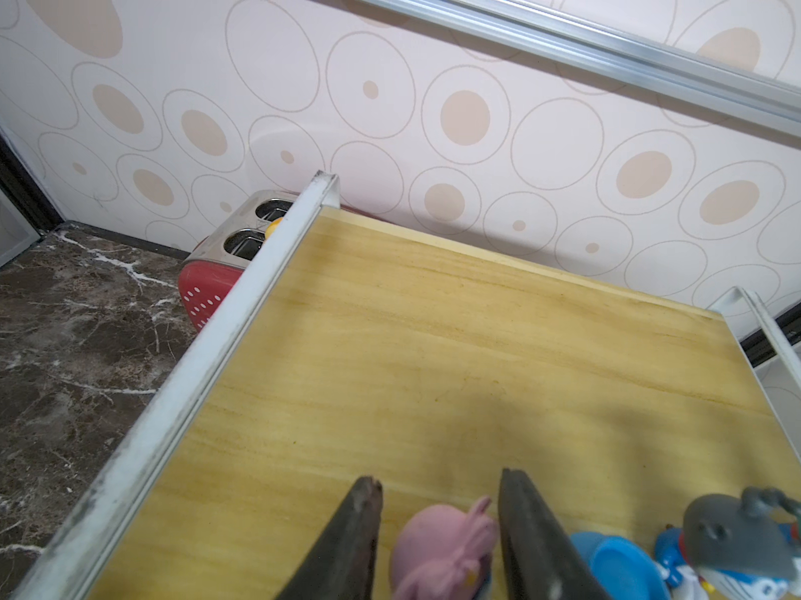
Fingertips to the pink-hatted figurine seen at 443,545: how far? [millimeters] 13 mm
